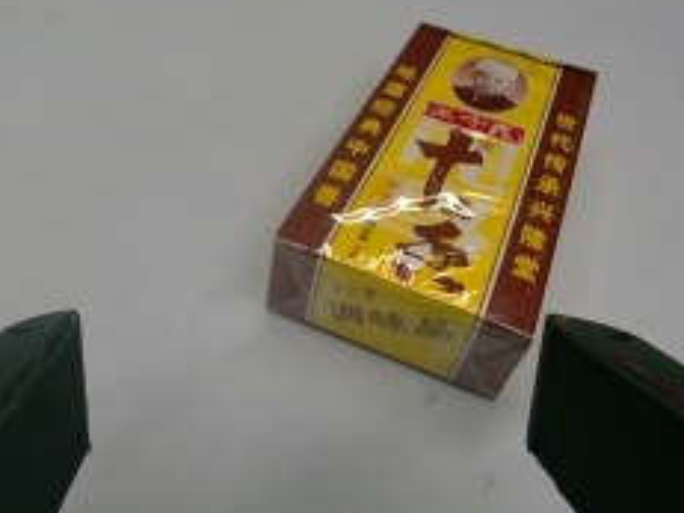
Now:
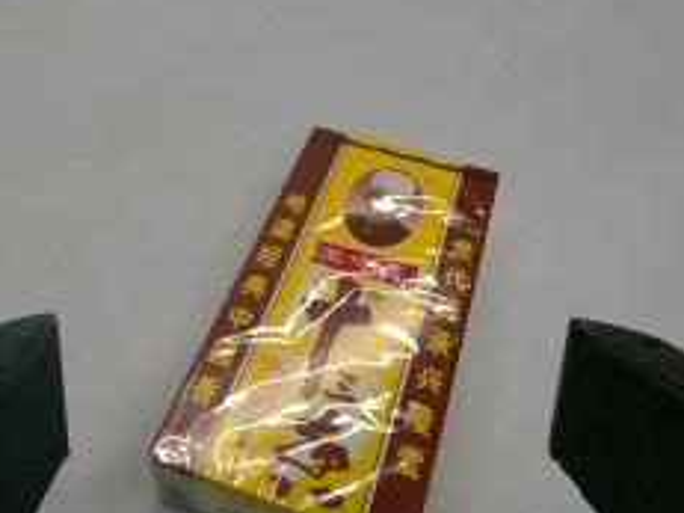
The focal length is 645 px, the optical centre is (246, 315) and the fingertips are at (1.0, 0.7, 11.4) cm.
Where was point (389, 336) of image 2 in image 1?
[500, 177]
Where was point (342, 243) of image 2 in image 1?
[452, 105]
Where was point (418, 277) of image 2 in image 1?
[526, 137]
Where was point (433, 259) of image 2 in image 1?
[539, 125]
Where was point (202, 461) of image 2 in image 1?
[325, 248]
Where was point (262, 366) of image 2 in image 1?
[380, 183]
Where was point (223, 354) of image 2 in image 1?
[343, 170]
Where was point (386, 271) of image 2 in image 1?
[495, 129]
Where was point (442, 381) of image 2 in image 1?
[553, 213]
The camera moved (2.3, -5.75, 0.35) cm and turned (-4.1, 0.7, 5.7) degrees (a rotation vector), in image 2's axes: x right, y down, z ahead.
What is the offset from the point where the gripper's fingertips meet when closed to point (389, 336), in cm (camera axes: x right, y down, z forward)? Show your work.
Match in image 1: (500, 177)
Lens distortion: small
Without the rotation = (500, 177) rotated by (4.1, -0.7, -5.7) degrees = (478, 104)
Parallax in y = 104 − 336 = -232 px
Pixels from centre = 104 − 315 = -211 px
Depth = (focal length × move down − pixels from centre × move ahead) ÷ parallax = (645 × (-5.75) − (-211) × 0.35) ÷ (-232) = (-3708.75 − (-73.85)) ÷ (-232) = -3634.9 ÷ (-232) = 15.7 cm
Right of the camera = (x − centre x) × depth ÷ focal length = (389 − 246) × 15.7 ÷ 645 = 3.5 cm
Down from the camera = (y − centre y) × depth ÷ focal length = (336 − 315) × 15.7 ÷ 645 = 0.5 cm
From the fingertips = (right, down, depth) − fingertips = (3.5, 0.5, 15.7) − (1.0, 0.7, 11.4) = (2.5, -0.2, 4.3) cm
Is that point where the fingertips would close? no
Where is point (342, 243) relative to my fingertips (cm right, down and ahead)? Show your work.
Match in image 1: (452, 105)
Lens distortion: small
Without the rotation = (452, 105) rotated by (4.1, -0.7, -5.7) degrees = (424, 34)
Parallax in y = 34 − 243 = -209 px
Pixels from centre = 34 − 315 = -281 px
Depth = (focal length × move down − pixels from centre × move ahead) ÷ parallax = (645 × (-5.75) − (-281) × 0.35) ÷ (-209) = (-3708.75 − (-98.35)) ÷ (-209) = -3610.4 ÷ (-209) = 17.3 cm
Right of the camera = (x − centre x) × depth ÷ focal length = (342 − 246) × 17.3 ÷ 645 = 2.6 cm
Down from the camera = (y − centre y) × depth ÷ focal length = (243 − 315) × 17.3 ÷ 645 = -1.9 cm
From the fingertips = (right, down, depth) − fingertips = (2.6, -1.9, 17.3) − (1.0, 0.7, 11.4) = (1.6, -2.6, 5.9) cm
Is that point where the fingertips would close? no
